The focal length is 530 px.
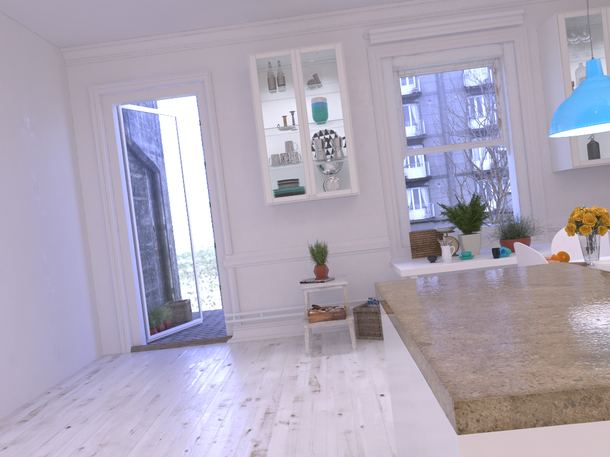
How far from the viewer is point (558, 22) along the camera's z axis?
4.42 metres

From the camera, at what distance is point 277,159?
456cm

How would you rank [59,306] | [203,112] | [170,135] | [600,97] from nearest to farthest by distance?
[600,97]
[59,306]
[203,112]
[170,135]

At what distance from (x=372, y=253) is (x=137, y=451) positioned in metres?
2.83

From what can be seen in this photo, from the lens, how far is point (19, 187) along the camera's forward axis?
13.2 ft

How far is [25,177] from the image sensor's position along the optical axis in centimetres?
413

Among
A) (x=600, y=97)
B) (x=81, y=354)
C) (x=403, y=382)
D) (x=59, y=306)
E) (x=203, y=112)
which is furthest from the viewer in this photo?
(x=203, y=112)

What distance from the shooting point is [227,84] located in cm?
496

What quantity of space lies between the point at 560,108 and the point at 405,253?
2.13 meters

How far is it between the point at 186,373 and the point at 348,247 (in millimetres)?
1834

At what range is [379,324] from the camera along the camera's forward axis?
14.5 feet

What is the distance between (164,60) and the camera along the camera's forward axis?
16.3 feet

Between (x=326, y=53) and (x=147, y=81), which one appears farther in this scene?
(x=147, y=81)

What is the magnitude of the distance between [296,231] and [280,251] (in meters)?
0.24

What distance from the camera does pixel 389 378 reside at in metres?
1.69

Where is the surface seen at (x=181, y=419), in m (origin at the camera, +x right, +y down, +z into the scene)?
(-0.73, 1.12, 3.10)

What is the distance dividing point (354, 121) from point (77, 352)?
10.6 ft

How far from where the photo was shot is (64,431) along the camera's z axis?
10.3 ft

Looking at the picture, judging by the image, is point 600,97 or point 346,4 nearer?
point 600,97

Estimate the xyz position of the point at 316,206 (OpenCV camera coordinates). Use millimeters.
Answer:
(109, -210, 4955)

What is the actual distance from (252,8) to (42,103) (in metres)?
1.98

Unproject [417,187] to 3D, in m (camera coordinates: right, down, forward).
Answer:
(1.75, -0.64, 8.22)

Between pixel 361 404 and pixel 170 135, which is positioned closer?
pixel 361 404
